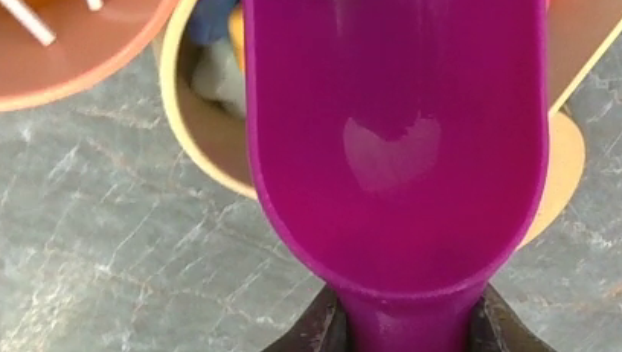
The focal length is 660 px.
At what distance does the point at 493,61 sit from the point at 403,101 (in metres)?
0.022

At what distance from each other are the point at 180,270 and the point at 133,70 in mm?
79

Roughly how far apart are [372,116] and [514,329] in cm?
6.3

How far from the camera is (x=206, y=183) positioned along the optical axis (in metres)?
0.213

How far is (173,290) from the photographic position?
0.239 meters

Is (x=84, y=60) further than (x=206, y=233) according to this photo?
No

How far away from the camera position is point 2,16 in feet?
0.482

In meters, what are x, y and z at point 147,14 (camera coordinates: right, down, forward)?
(-0.029, -0.029, 0.129)

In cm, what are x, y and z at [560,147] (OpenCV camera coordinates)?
(9.1, -1.1, 23.2)

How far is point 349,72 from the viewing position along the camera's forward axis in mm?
151

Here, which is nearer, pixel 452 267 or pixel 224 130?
pixel 452 267

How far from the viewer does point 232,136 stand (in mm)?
170

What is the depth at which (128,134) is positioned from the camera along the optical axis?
0.637 ft

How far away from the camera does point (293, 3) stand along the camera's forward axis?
14.1 cm

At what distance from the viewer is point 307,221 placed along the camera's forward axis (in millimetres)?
133

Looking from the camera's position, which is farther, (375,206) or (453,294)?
(375,206)

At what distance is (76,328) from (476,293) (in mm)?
162
